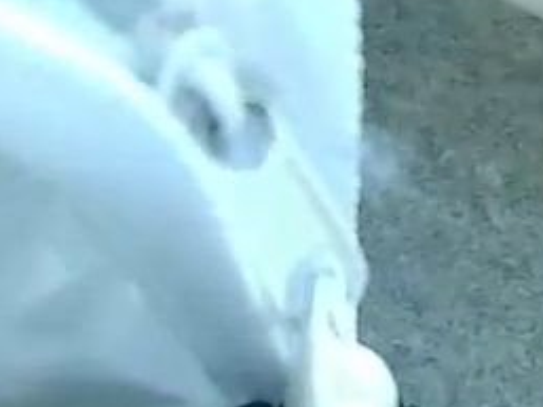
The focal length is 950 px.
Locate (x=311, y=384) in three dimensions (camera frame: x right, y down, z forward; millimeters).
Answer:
(5, 21, 109)

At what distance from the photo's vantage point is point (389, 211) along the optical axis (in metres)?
0.313

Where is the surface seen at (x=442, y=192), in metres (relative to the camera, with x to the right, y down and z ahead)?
(0.058, -0.004, 0.321)

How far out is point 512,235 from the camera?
1.023 ft

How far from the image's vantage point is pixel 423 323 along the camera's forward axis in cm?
28.6

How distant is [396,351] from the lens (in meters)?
0.278

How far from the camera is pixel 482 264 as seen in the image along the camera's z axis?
0.303m

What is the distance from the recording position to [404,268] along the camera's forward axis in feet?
0.980

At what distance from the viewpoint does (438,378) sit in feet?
0.898

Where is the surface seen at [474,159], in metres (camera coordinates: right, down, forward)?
(0.072, -0.016, 0.333)

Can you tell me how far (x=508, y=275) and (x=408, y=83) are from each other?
0.091 metres

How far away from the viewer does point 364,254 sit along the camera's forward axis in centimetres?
30.1

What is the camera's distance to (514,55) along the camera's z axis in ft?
1.222
